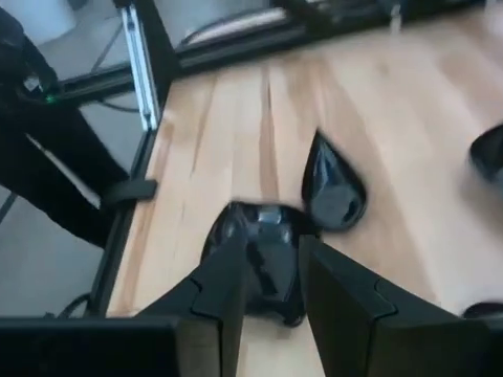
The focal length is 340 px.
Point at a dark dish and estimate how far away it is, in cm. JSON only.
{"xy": [261, 257], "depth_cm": 23.4}
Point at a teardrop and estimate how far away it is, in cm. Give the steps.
Location: (333, 194)
Endpoints: (304, 204), (349, 166)
Size in pixels = sqrt((349 - 304)^2 + (204 - 166)^2) = 59 px
Physical size ≈ 4.7 cm
Depth = focal length * physical size / size in pixels = 340 * 4.7 / 59 = 27.1 cm
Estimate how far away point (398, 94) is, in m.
0.342
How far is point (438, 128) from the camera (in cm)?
29.7
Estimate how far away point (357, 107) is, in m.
0.348
